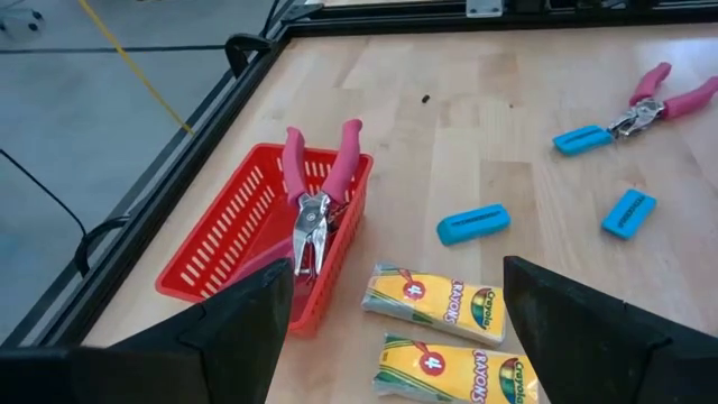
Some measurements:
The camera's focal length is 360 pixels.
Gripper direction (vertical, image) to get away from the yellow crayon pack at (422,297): up.
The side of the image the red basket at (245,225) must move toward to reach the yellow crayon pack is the right.
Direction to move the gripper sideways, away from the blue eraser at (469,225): left.
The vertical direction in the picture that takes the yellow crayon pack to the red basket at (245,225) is up.
